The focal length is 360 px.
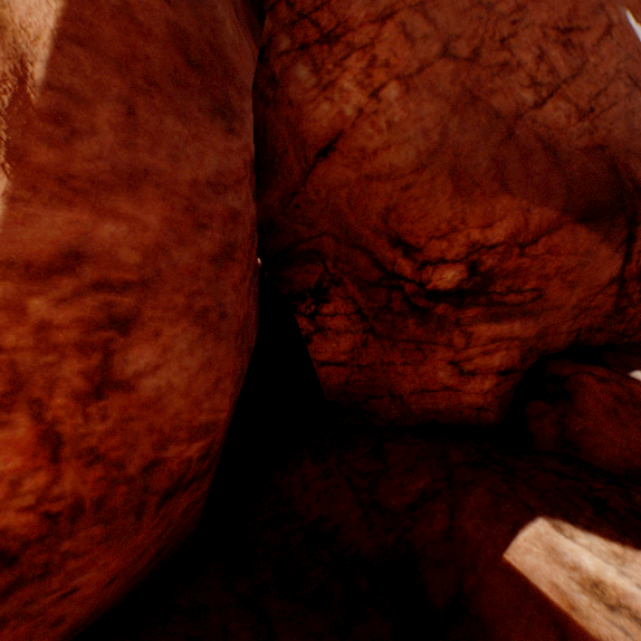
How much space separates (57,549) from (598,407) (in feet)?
24.9

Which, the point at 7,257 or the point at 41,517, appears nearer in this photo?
the point at 7,257

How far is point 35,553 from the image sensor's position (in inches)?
110

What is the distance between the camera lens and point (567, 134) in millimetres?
5582

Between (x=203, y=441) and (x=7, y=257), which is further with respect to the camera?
(x=203, y=441)

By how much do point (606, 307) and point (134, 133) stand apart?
332 inches

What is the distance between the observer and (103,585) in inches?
134

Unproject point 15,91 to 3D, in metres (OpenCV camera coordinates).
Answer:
(-1.84, -1.39, 2.16)

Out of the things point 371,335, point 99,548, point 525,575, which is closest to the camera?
point 99,548

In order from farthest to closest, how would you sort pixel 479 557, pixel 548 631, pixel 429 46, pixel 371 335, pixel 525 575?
1. pixel 371 335
2. pixel 429 46
3. pixel 479 557
4. pixel 525 575
5. pixel 548 631

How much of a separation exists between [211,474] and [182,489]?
669mm

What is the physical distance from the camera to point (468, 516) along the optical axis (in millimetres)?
4989

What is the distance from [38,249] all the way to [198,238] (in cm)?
123

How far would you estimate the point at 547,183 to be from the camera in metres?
5.59

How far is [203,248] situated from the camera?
133 inches

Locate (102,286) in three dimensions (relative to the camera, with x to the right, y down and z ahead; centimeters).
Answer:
(-159, -25, 264)

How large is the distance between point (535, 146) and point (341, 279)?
3825 mm

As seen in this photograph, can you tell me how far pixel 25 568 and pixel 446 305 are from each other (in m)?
5.85

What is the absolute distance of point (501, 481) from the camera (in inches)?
220

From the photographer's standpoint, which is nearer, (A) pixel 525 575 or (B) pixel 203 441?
(B) pixel 203 441

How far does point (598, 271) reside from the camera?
6.26 m

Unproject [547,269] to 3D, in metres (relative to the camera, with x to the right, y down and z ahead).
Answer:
(3.76, -0.84, 5.77)

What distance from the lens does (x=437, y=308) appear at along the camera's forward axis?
622cm
